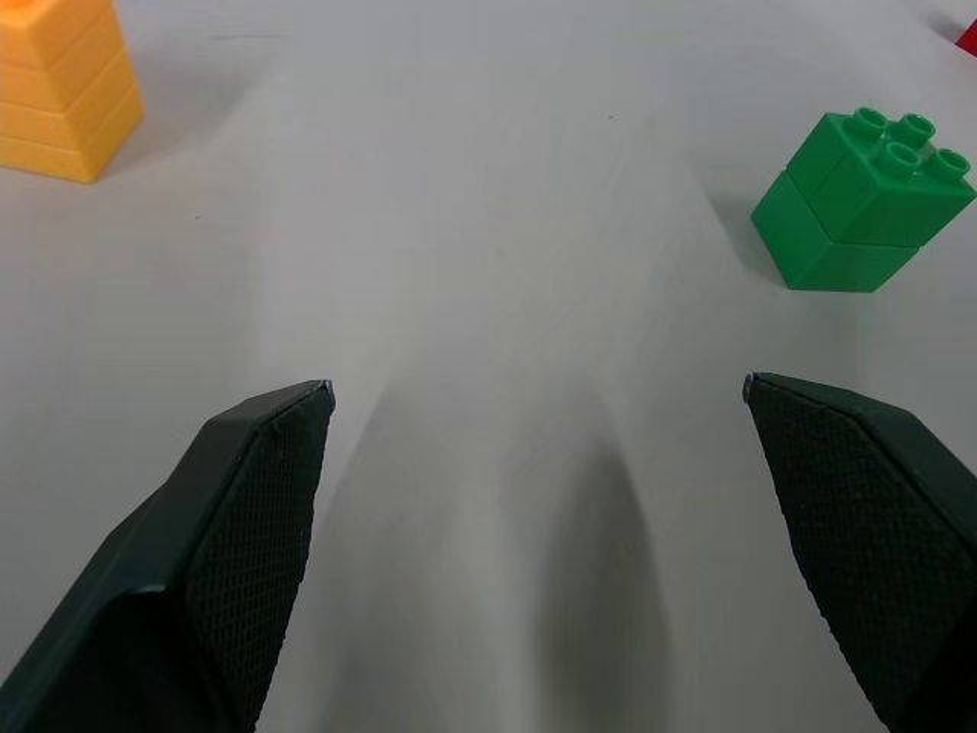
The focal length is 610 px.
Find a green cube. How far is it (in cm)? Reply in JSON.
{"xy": [858, 202], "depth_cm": 15.0}
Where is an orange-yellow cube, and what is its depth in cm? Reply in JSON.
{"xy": [60, 84], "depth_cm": 12.5}
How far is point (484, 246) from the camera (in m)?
0.157
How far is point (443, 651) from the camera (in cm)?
9.8
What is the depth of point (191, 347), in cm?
12.2
